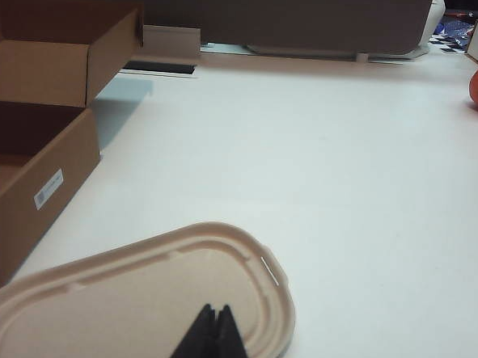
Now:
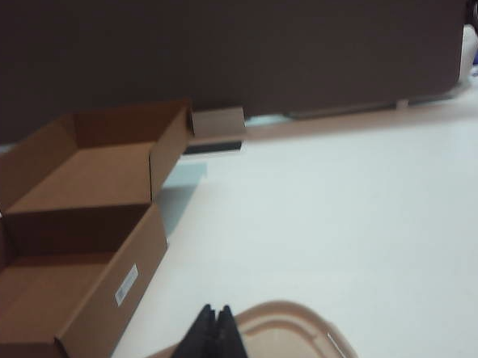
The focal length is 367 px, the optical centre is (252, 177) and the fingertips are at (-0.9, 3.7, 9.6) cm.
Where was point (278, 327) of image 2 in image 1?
[212, 247]
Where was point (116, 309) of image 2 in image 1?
[34, 212]
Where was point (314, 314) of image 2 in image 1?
[251, 238]
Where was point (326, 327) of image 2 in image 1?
[261, 251]
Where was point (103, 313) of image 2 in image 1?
[19, 215]
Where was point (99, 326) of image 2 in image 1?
[12, 227]
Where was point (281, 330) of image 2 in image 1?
[215, 250]
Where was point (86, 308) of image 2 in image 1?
out of view
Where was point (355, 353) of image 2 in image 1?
[286, 277]
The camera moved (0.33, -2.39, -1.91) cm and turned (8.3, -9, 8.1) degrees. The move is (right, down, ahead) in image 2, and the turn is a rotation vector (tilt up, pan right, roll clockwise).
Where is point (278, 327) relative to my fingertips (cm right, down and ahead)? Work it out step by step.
Same point in image 1: (212, 247)
Lens distortion: small
Corrected for the turn = (212, 247) rotated by (-8.3, 9, -8.1) degrees = (284, 305)
Disparity in y = 305 - 327 = -22 px
Pixels from centre = 305 - 177 = 128 px
Depth = (focal length * move down - pixels from centre * move ahead) / disparity = (367 * (-2.39) - 128 * (-1.91)) / (-22) = (-877.13 - (-244.48)) / (-22) = -632.65 / (-22) = 28.8 cm
Right of the camera = (x - centre x) * depth / focal length = (278 - 252) * 28.8 / 367 = 2.0 cm
Down from the camera = (y - centre y) * depth / focal length = (327 - 177) * 28.8 / 367 = 11.8 cm
Offset = (right, down, depth) - fingertips = (2.0, 11.8, 28.8) - (-0.9, 3.7, 9.6) = (2.9, 8.1, 19.2) cm
Is that point where the fingertips would close? no
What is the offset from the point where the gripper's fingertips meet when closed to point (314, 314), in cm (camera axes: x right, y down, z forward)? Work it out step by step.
Same point in image 1: (251, 238)
Lens distortion: small
Corrected for the turn = (251, 238) rotated by (-8.3, 9, -8.1) degrees = (323, 291)
Disparity in y = 291 - 314 = -23 px
Pixels from centre = 291 - 177 = 114 px
Depth = (focal length * move down - pixels from centre * move ahead) / disparity = (367 * (-2.39) - 114 * (-1.91)) / (-23) = (-877.13 - (-217.74)) / (-23) = -659.39 / (-23) = 28.7 cm
Right of the camera = (x - centre x) * depth / focal length = (314 - 252) * 28.7 / 367 = 4.8 cm
Down from the camera = (y - centre y) * depth / focal length = (314 - 177) * 28.7 / 367 = 10.7 cm
Offset = (right, down, depth) - fingertips = (4.8, 10.7, 28.7) - (-0.9, 3.7, 9.6) = (5.7, 7.0, 19.1) cm
Is that point where the fingertips would close? no
